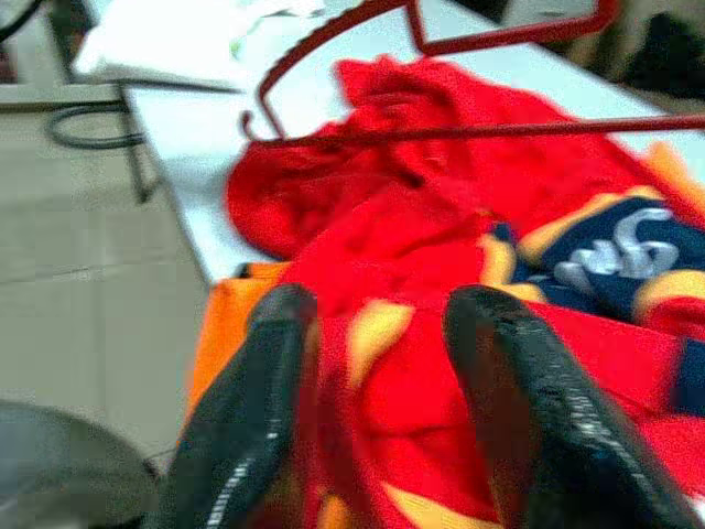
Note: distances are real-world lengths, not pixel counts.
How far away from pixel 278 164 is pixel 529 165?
0.651ft

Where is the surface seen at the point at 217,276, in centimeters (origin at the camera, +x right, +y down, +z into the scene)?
(-8.5, 1.0, 28.1)

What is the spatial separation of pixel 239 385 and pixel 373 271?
14.9 cm

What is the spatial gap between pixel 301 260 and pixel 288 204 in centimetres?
9.5

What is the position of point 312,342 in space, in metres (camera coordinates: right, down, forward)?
(-0.007, 0.015, 0.080)

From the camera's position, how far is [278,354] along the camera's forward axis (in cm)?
6.7

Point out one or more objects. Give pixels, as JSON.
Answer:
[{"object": "hanger", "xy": [463, 131]}]

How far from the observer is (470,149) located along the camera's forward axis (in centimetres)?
34.3

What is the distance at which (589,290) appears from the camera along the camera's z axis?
0.844ft

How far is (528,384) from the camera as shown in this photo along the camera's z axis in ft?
0.207

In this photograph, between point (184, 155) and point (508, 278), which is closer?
point (508, 278)

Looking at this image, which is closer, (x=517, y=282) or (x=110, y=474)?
(x=517, y=282)

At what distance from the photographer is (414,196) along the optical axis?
294 millimetres

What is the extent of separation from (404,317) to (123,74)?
430mm

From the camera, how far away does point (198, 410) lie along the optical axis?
0.202ft

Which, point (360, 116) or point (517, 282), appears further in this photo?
point (360, 116)

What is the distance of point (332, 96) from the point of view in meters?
0.487

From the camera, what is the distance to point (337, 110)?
1.517ft
